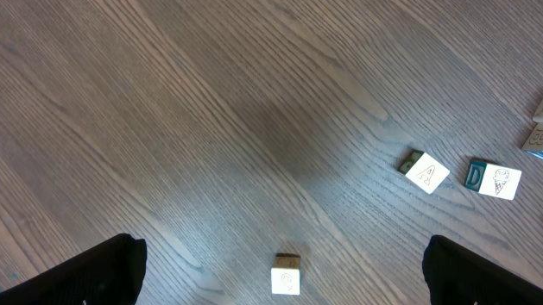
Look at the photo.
Of the surface at (x=528, y=87) and the surface at (x=50, y=236), the more distant from the viewpoint is the surface at (x=50, y=236).
The image puts the surface at (x=391, y=211) at a depth of 30.5cm.
The surface at (x=58, y=142) appears at a camera distance of 36.5cm.
The surface at (x=215, y=248) sits 34.3cm from the camera.
The range from the camera to the surface at (x=214, y=90) is 32.4cm.
The surface at (x=214, y=90) and the surface at (x=402, y=24) sit about 21.3cm from each other.
The distance between the lens and the surface at (x=402, y=24) is 28.6cm.
